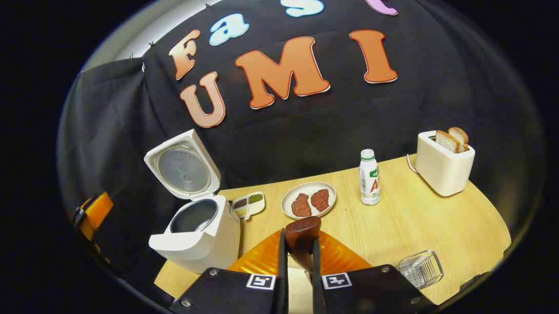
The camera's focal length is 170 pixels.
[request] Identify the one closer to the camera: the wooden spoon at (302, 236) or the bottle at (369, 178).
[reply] The wooden spoon.
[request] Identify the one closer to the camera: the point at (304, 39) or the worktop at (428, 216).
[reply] The worktop at (428, 216).
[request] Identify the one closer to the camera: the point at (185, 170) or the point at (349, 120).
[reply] The point at (185, 170).
